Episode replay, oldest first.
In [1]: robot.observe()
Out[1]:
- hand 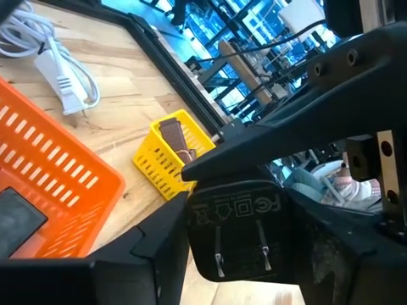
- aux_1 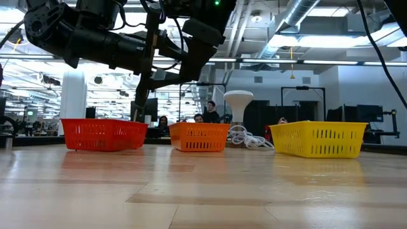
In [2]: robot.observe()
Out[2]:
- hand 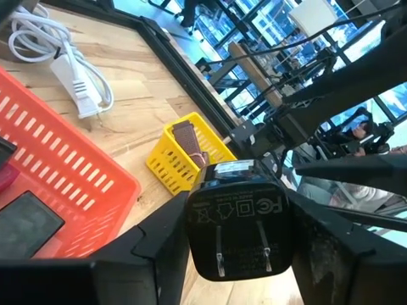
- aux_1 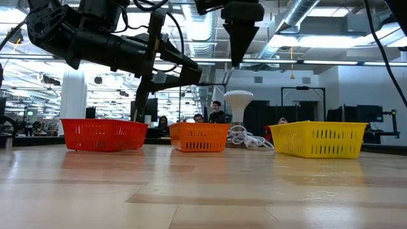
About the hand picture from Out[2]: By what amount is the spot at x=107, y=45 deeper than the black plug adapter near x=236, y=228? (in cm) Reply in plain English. The spot at x=107, y=45 is farther from the camera than the black plug adapter near x=236, y=228 by 37.1 centimeters.
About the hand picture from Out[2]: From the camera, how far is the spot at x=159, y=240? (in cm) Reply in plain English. The spot at x=159, y=240 is at a depth of 6.5 centimeters.
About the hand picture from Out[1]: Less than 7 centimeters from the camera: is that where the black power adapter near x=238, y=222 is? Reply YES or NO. NO
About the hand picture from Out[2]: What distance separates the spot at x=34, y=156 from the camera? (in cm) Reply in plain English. The range from the camera to the spot at x=34, y=156 is 21.0 centimeters.
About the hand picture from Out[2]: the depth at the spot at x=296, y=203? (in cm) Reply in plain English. The spot at x=296, y=203 sits 8.9 centimeters from the camera.
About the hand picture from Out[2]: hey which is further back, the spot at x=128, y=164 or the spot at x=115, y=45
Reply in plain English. Ranking the spot at x=128, y=164 and the spot at x=115, y=45 by depth, the farther comes out as the spot at x=115, y=45.
